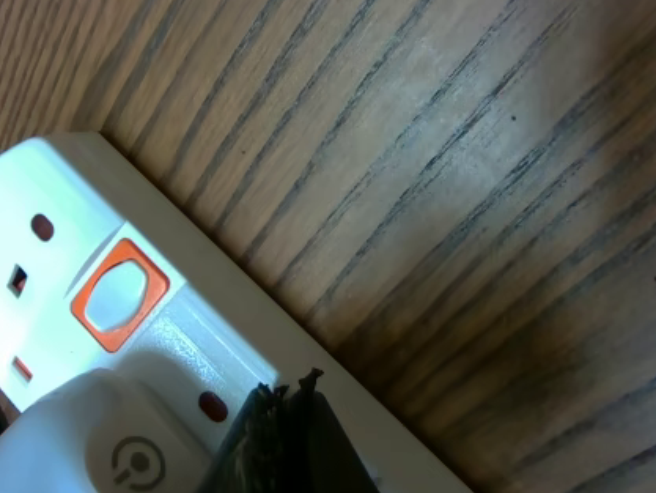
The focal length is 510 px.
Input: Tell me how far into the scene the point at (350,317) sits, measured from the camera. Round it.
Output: Around 11 cm
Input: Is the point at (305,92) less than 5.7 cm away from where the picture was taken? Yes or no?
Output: No
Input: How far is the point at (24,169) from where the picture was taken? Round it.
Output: Around 11 cm
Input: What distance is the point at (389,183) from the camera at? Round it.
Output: Around 10 cm
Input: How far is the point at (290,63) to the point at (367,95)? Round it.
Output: Around 2 cm
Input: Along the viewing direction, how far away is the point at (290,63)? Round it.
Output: Around 10 cm
